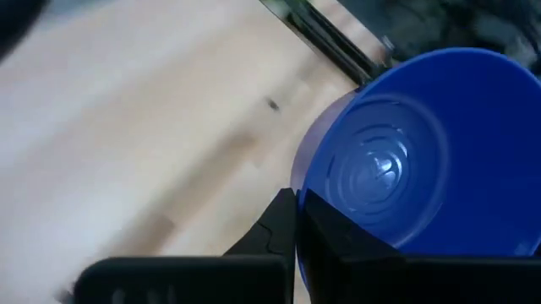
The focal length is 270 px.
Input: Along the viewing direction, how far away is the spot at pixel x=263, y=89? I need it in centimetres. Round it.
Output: 53 centimetres
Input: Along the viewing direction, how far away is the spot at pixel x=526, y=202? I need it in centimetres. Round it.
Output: 13 centimetres
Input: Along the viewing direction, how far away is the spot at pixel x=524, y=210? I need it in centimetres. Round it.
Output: 13 centimetres
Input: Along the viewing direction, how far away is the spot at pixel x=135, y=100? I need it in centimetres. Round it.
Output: 43 centimetres
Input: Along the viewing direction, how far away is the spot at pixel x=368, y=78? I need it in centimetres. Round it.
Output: 63 centimetres
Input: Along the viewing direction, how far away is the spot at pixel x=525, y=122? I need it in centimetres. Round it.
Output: 13 centimetres
